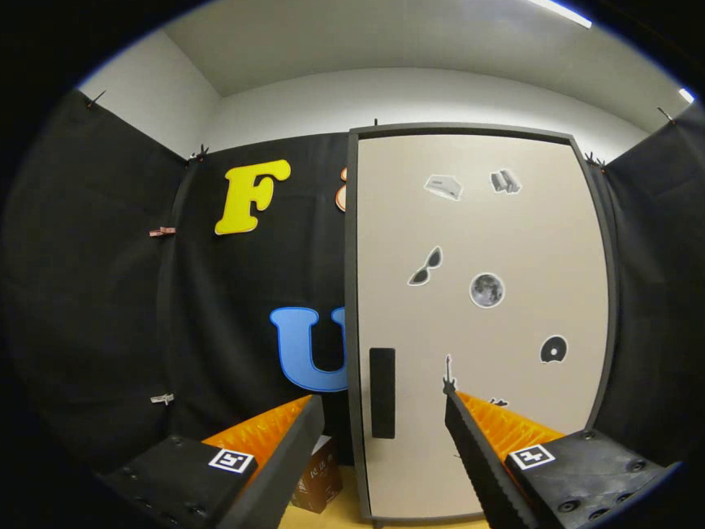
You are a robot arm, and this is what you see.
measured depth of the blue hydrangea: No blue hydrangea in view
black vertical handle pixel: (x=382, y=392)
